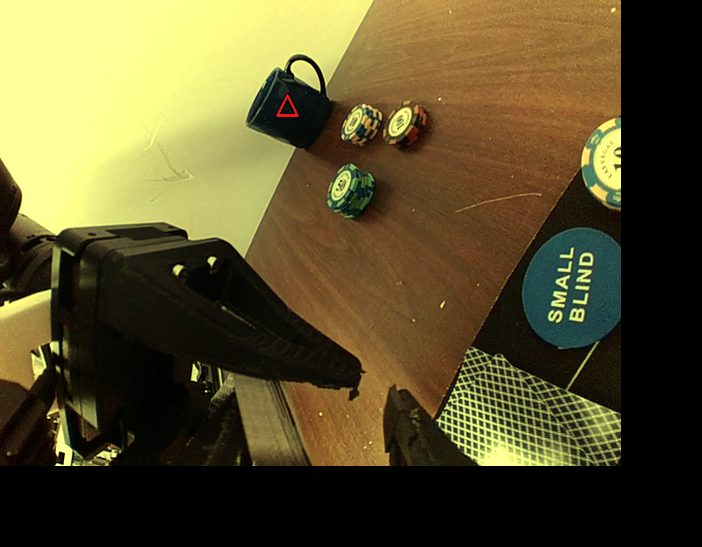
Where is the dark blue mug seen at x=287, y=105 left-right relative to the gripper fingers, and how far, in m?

Left: 0.036 m.

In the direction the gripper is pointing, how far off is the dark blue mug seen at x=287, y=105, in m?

Approx. 0.348 m.

